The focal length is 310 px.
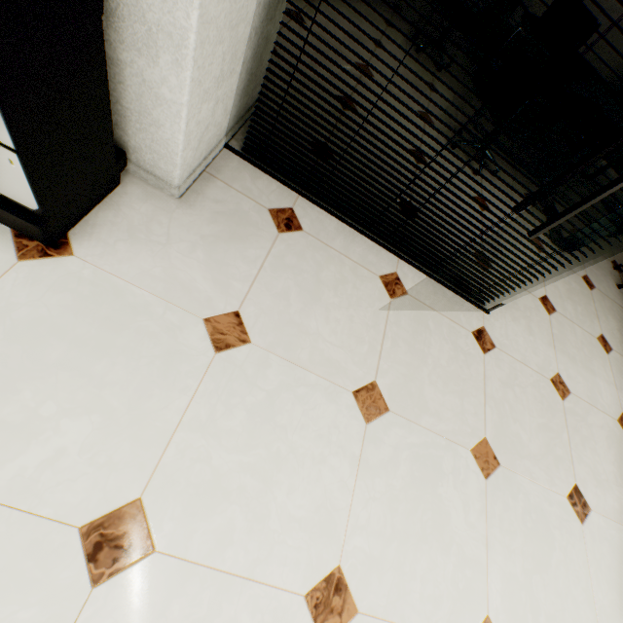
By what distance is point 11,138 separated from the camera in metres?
0.80

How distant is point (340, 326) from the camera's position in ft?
5.24

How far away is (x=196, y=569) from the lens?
97cm

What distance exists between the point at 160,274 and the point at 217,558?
105cm

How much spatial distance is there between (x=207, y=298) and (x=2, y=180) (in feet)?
2.37

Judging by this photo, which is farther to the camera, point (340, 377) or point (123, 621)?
point (340, 377)

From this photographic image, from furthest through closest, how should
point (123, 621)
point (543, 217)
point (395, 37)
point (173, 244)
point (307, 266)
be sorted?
point (395, 37) > point (543, 217) > point (307, 266) > point (173, 244) > point (123, 621)

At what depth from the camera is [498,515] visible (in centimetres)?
155

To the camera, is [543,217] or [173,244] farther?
[543,217]

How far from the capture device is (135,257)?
1.28 meters

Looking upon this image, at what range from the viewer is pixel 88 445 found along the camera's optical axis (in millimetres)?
979

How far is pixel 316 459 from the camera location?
1271 millimetres

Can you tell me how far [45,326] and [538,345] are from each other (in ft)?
9.55

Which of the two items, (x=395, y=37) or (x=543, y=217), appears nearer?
(x=543, y=217)

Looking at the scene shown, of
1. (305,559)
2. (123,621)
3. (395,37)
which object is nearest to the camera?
(123,621)

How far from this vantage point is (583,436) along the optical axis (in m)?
2.12

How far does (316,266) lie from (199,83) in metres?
0.92

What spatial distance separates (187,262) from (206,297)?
184mm

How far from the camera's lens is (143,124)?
122 cm

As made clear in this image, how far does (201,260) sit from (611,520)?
111 inches

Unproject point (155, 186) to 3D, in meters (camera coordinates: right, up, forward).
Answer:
(-0.73, 0.58, 1.46)

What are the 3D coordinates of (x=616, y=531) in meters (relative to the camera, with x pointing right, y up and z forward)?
(1.84, -1.33, 1.88)

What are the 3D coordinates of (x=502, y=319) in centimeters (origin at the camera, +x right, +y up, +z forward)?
(139, -6, 226)
